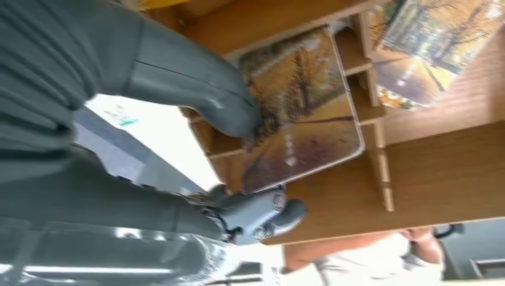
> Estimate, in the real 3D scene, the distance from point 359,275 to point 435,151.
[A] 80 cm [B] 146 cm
A
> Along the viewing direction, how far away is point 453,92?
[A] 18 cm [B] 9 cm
A
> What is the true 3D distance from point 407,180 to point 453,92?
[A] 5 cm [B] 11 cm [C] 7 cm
C
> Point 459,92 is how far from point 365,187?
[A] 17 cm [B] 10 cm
B
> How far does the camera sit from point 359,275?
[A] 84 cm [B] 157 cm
A
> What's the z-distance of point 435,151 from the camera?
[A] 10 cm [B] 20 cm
B
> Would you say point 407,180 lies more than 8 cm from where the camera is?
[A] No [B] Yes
B
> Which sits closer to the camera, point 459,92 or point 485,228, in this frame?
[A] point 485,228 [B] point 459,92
B
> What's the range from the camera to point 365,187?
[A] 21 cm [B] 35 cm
A
